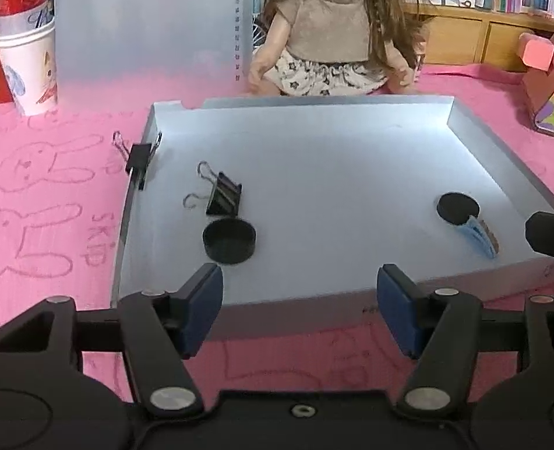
Measure how much further back pixel <141, 150> is relative to pixel <299, 326>. Round it.
Approximately 3 inches
Report the depth value at pixel <547, 189>. Round it.
Approximately 11 inches
Quick check: how far is pixel <273, 327> from pixel <323, 188>? Round it.
Approximately 5 inches
depth of pixel <273, 327>
Round it.
Approximately 9 inches
